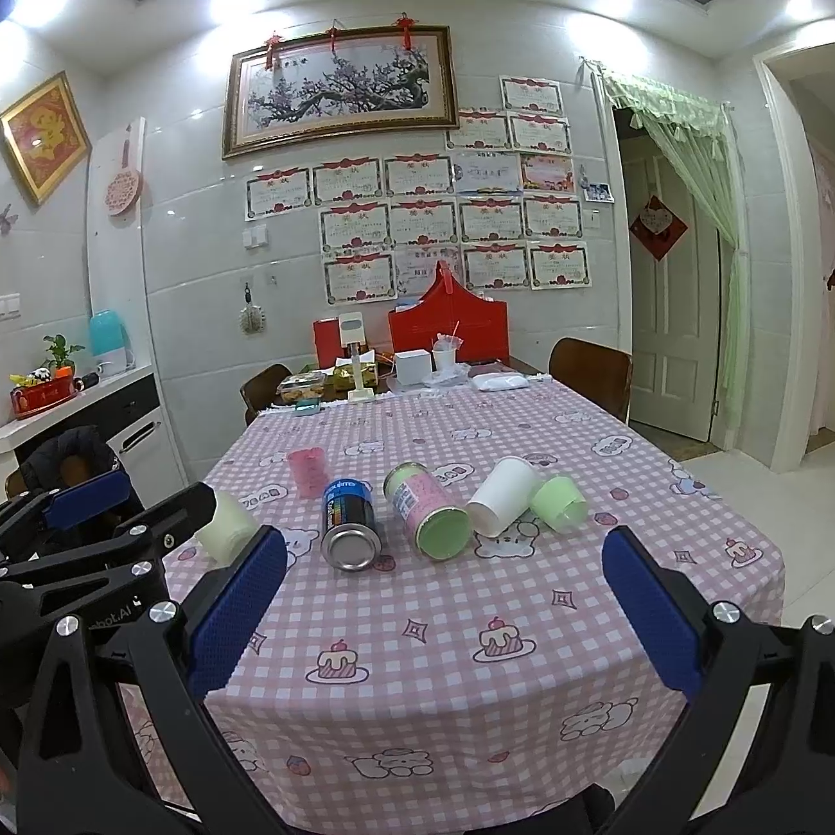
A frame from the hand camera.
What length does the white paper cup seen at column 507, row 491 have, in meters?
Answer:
I'd guess 0.104 meters.
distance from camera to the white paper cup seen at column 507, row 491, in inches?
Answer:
It's roughly 17.8 inches from the lens.
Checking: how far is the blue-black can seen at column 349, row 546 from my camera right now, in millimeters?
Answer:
Roughly 393 millimeters from the viewpoint.
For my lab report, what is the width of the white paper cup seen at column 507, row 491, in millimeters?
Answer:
60 millimeters
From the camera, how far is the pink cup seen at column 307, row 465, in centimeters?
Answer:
Maybe 55.4 centimeters.
